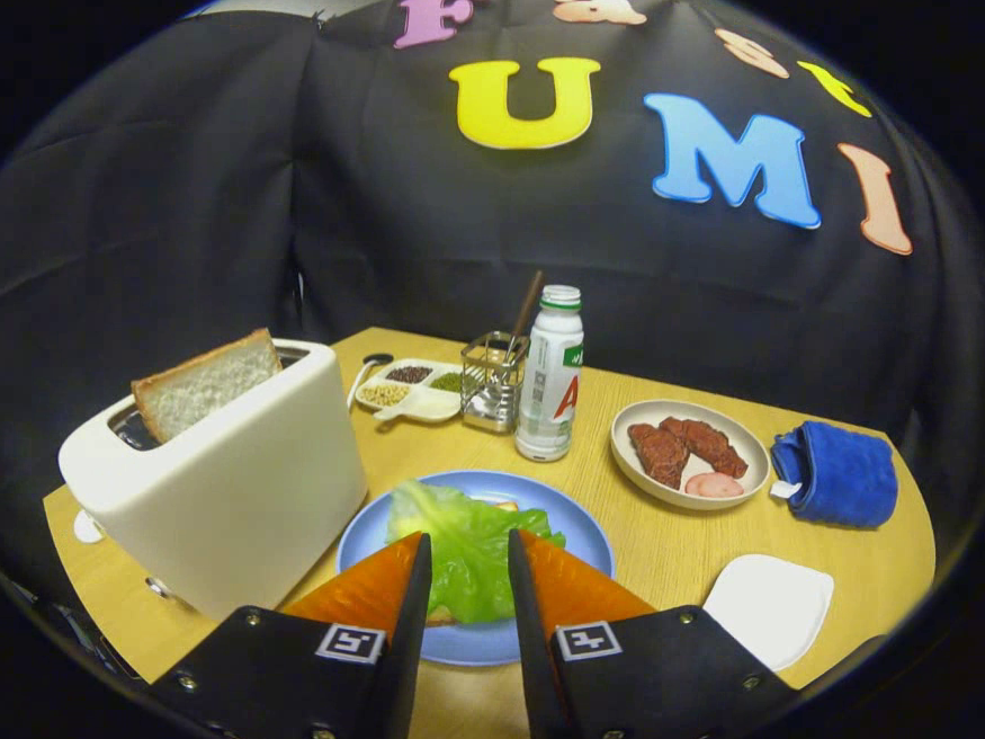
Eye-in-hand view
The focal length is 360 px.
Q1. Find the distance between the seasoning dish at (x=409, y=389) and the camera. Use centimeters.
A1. I'd say 57 cm.

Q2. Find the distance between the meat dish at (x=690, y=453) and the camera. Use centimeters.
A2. I'd say 38 cm.

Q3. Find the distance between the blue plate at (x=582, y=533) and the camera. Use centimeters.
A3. I'd say 27 cm.

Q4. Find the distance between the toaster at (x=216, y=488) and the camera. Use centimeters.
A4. I'd say 15 cm.

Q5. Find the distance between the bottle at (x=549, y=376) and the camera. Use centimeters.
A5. I'd say 36 cm.

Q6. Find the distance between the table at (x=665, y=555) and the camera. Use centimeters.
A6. I'd say 26 cm.

